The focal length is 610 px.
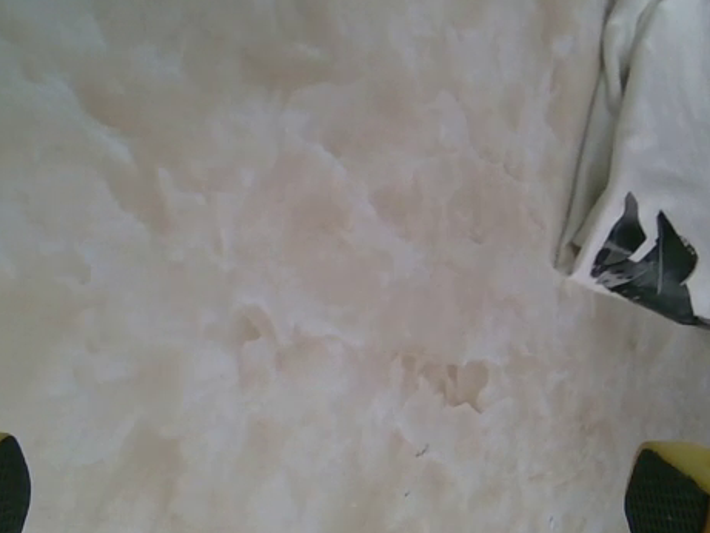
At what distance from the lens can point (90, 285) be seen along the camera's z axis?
0.179 metres

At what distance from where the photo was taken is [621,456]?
1.593ft

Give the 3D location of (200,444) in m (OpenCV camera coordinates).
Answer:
(-0.055, 0.063, 0.213)

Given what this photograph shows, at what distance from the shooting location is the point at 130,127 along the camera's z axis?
182 millimetres

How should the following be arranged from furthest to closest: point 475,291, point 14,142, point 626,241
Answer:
point 626,241 > point 475,291 > point 14,142

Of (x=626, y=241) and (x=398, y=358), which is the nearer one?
(x=398, y=358)

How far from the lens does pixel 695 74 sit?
0.432m

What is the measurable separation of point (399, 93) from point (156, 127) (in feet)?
0.384

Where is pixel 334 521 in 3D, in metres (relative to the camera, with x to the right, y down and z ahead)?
(-0.009, 0.111, 0.266)

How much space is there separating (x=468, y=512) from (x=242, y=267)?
0.211m

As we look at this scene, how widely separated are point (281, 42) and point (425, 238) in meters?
0.115

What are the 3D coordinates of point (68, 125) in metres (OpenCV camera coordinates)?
(-0.083, -0.041, 0.169)

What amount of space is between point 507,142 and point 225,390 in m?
0.202

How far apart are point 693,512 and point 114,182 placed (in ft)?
0.540

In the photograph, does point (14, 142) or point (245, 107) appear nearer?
point (14, 142)

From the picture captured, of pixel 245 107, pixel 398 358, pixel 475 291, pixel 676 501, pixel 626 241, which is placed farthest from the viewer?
pixel 626 241

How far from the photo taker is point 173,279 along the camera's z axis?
0.650 feet

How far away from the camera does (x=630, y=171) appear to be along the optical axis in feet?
1.262

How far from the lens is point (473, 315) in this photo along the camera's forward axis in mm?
324

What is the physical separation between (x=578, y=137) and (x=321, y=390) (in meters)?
0.240

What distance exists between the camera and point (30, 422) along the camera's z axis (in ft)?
0.563

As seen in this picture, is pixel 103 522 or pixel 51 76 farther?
pixel 103 522

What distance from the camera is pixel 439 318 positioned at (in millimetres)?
303
